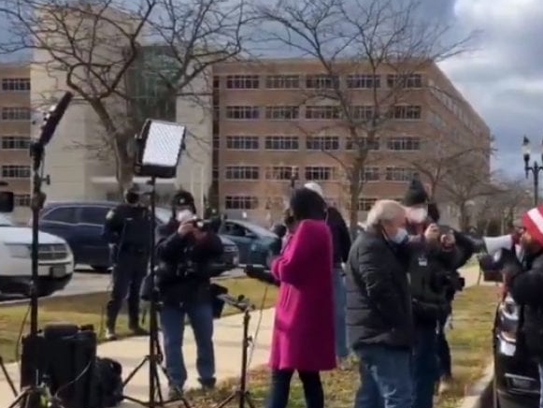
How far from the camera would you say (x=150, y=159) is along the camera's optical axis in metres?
8.54

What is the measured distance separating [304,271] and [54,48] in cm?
1232

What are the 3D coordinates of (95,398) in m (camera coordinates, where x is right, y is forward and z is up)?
(-1.27, 8.01, -1.40)

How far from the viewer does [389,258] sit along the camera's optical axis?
22.1 ft

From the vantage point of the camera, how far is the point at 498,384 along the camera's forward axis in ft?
27.0

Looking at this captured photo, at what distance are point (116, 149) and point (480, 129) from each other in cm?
5251

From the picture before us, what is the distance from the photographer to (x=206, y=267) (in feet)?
29.6

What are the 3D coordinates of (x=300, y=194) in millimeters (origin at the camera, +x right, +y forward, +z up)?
(198, 7597, 67)

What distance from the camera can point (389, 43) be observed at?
21.9 meters

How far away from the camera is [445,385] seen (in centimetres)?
1028

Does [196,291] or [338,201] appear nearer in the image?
[196,291]

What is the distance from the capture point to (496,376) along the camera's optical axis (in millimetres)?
8265

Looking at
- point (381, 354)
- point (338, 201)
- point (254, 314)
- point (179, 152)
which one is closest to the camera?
point (381, 354)

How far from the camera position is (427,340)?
842 cm

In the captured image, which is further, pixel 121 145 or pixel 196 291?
pixel 121 145

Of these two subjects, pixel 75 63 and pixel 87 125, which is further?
pixel 87 125

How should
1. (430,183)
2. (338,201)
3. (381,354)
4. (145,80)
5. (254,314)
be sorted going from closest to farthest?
(381,354)
(254,314)
(145,80)
(430,183)
(338,201)

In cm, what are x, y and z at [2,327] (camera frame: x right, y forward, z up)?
(-326, 1345, -150)

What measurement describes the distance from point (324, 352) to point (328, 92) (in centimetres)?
1535

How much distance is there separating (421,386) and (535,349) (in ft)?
5.99

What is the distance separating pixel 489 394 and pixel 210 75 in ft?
44.8

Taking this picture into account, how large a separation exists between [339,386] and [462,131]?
4757 centimetres

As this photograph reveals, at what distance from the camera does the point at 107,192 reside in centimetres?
7286
